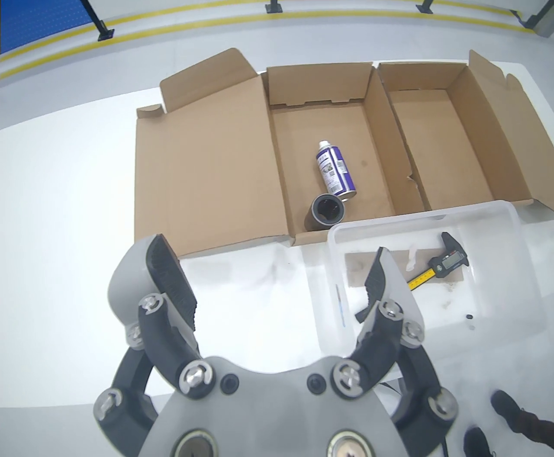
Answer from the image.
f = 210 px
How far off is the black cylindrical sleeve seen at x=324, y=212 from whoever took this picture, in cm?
33.6 centimeters
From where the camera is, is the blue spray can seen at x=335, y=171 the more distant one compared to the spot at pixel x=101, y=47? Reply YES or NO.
NO
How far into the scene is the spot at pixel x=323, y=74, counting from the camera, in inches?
15.0 inches
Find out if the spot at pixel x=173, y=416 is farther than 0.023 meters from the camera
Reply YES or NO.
YES
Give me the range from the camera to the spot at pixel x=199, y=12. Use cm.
166.3 centimeters
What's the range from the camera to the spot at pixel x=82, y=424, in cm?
29.5 centimeters
